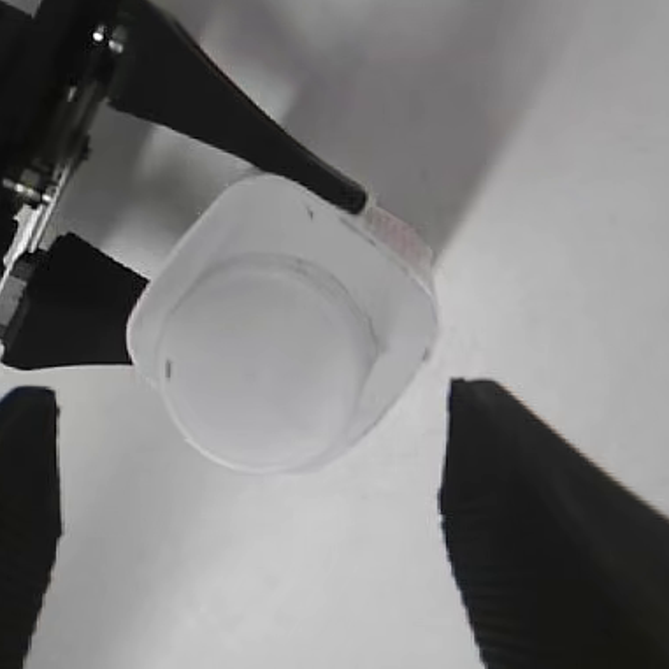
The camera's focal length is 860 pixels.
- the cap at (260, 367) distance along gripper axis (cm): 3.2
